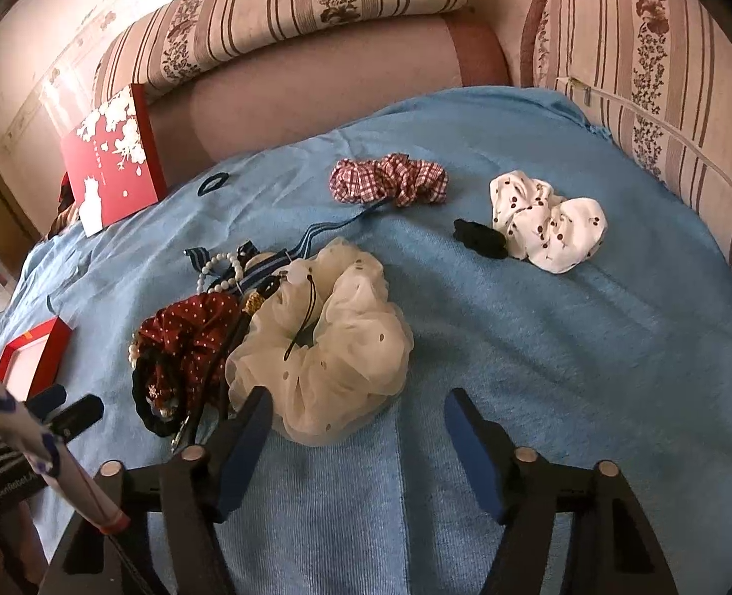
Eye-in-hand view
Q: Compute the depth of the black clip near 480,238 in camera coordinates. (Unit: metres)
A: 0.167
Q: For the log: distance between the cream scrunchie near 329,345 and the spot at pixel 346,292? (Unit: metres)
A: 0.030
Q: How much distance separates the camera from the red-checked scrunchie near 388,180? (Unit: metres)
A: 0.211
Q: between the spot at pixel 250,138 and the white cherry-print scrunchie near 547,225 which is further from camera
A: spot at pixel 250,138
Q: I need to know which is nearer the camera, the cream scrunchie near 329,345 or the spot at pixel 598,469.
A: spot at pixel 598,469
